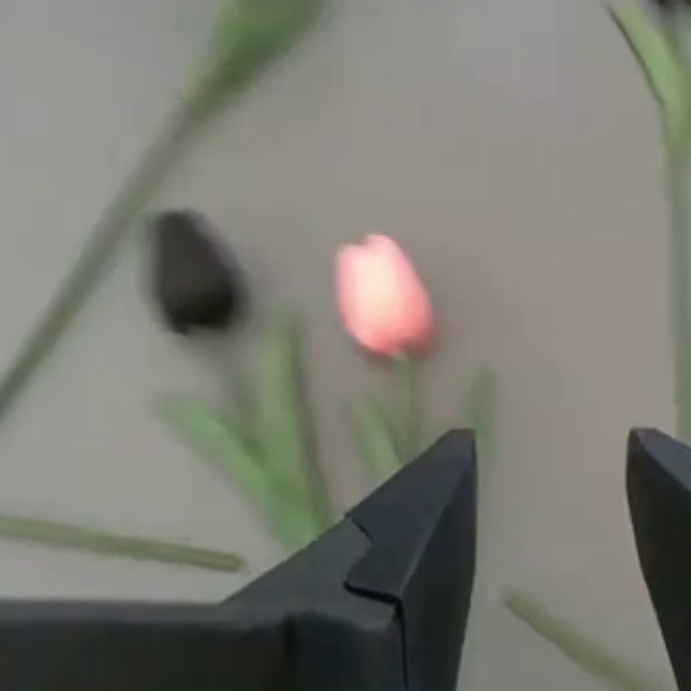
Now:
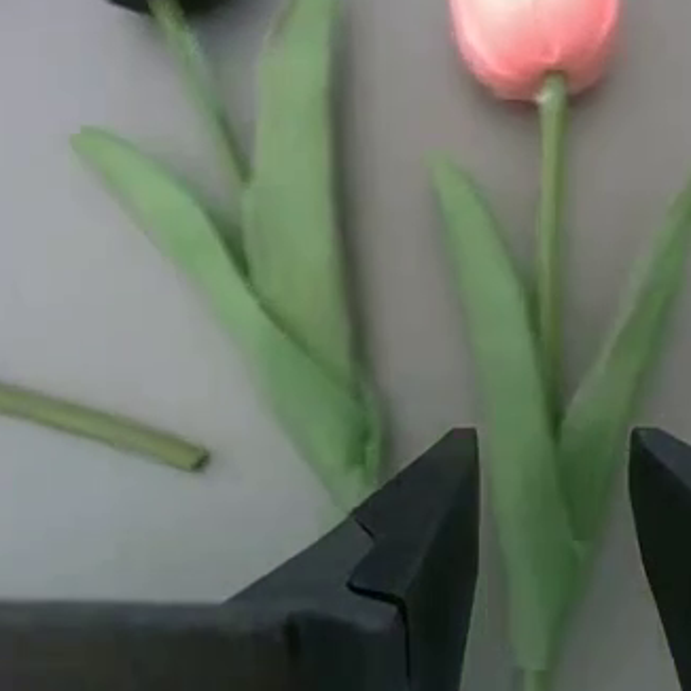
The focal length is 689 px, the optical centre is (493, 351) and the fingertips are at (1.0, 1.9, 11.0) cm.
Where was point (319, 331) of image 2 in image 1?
[298, 483]
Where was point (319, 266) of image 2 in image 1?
[290, 453]
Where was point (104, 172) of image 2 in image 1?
[172, 417]
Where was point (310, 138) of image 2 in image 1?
[286, 387]
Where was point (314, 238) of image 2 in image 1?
[292, 438]
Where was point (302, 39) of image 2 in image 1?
[274, 337]
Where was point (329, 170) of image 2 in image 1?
[290, 406]
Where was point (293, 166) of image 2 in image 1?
[271, 406]
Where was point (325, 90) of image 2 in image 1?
[289, 365]
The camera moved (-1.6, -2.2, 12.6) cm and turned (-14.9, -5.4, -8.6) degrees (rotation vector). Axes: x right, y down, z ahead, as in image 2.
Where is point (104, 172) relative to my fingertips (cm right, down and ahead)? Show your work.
Match in image 1: (172, 417)
Lens distortion: small
Corrected for the turn = (172, 417) rotated by (14.9, 5.4, 8.6) degrees = (250, 195)
Parallax in x = 250 - 104 = 146 px
Pixels from centre = 250 - 493 = -243 px
Depth = (focal length × move right - pixels from centre × move ahead) / parallax = (689 × (-1.6) - (-243) × 12.6) / 146 = (-1102.4 - (-3061.8)) / 146 = 1959.4 / 146 = 13.4 cm
Right of the camera = (x - centre x) × depth / focal length = (104 - 493) × 13.4 / 689 = -7.6 cm
Down from the camera = (y - centre y) × depth / focal length = (172 - 351) × 13.4 / 689 = -3.5 cm
Offset = (right, down, depth) - fingertips = (-7.6, -3.5, 13.4) - (1.0, 1.9, 11.0) = (-8.6, -5.4, 2.4) cm
Would closing now pinch that exact spot? no
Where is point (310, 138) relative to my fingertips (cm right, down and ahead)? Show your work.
Match in image 1: (286, 387)
Lens distortion: too large to triangulate
Depth by eye ≈ 13.0 cm
Right of the camera = (x - centre x) × depth / focal length = (310 - 493) × 13.0 / 689 = -3.5 cm
Down from the camera = (y - centre y) × depth / focal length = (138 - 351) × 13.0 / 689 = -4.0 cm
Offset = (right, down, depth) - fingertips = (-3.5, -4.0, 13.0) - (1.0, 1.9, 11.0) = (-4.5, -5.9, 2.0) cm
Would closing now pinch that exact spot? no
